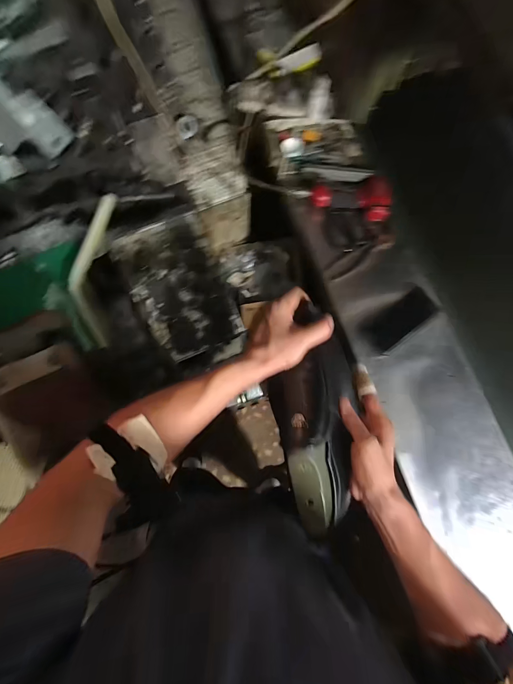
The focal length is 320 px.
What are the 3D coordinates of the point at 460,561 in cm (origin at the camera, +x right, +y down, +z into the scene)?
(38.8, 41.8, 60.1)

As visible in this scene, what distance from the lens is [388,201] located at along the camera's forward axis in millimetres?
739

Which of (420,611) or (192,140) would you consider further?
(192,140)

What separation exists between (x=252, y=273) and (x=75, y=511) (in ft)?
3.19

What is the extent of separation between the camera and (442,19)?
0.51 metres

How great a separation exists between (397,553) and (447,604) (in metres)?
0.06

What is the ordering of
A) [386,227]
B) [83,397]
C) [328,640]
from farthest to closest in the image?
[386,227], [83,397], [328,640]

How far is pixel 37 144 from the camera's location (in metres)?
0.46

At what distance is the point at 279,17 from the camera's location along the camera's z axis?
0.88 meters

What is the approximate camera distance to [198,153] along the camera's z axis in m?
0.92

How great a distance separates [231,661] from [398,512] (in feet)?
0.88

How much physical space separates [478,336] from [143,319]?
1.22 meters

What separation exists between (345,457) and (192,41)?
1031 mm

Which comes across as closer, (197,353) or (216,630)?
(216,630)

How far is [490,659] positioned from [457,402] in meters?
0.45

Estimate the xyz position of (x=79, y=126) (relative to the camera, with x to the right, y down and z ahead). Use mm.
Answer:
(-317, -388, 567)

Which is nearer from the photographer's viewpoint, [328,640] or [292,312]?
[328,640]

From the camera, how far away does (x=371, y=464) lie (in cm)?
39.4

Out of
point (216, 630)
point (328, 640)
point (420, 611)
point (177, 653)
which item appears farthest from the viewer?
point (420, 611)

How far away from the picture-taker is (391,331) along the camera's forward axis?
27.34 inches

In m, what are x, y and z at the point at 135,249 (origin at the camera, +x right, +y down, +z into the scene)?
(-0.279, -0.212, 0.728)

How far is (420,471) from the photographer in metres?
0.65

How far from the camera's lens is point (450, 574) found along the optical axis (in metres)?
0.36
